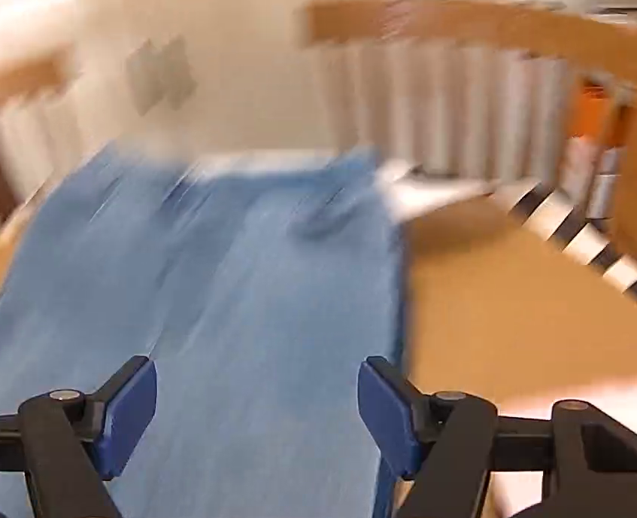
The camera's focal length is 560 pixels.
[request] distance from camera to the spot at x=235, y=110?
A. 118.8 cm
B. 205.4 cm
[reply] A
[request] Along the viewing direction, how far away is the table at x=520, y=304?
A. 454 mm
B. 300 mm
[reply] A
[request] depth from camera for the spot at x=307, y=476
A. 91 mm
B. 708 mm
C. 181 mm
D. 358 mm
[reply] D
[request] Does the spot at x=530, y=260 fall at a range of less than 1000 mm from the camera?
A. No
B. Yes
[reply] B
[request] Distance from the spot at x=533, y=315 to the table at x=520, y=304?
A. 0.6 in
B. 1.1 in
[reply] A
